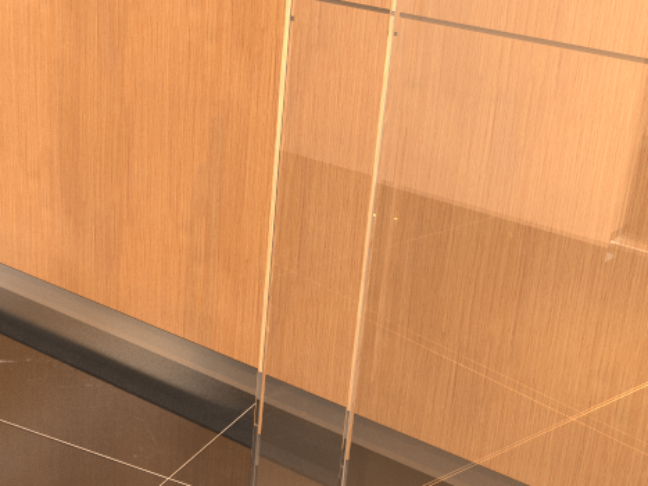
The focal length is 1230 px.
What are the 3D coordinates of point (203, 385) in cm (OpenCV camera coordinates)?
(-28, 33, 286)

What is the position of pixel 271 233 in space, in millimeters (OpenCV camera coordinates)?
(-44, -7, 1029)

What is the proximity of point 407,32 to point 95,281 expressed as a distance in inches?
86.9

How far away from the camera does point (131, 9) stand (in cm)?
269

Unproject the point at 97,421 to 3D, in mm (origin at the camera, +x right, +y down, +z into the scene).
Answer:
(-496, 391, 2656)

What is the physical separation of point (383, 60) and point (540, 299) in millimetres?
212

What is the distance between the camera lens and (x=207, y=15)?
8.45 feet

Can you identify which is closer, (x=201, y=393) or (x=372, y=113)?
(x=372, y=113)

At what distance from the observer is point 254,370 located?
2.82m

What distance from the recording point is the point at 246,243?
2.67 m

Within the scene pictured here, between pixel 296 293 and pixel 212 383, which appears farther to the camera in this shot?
pixel 212 383

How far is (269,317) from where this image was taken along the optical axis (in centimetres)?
105

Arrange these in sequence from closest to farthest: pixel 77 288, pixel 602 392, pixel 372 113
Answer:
pixel 602 392 < pixel 372 113 < pixel 77 288

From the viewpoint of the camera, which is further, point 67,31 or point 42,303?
point 42,303

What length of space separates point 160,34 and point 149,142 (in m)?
0.25

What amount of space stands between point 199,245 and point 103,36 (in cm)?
52

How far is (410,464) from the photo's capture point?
0.97 m

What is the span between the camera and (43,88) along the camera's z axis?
292 cm

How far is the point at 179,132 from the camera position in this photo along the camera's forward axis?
2.70 metres

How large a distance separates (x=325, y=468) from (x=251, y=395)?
1.80 m

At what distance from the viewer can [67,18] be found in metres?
2.82

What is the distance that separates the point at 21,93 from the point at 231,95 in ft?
2.17

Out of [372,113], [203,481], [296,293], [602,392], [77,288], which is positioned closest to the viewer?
[602,392]
